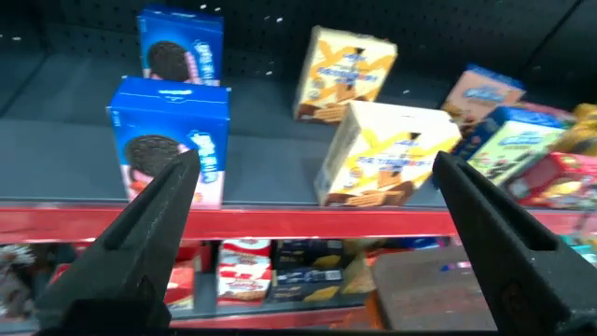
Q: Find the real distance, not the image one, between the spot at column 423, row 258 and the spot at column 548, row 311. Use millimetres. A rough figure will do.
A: 419mm or so.
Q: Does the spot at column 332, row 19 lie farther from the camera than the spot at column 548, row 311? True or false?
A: true
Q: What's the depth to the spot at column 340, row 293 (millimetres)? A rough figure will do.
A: Its depth is about 771mm.
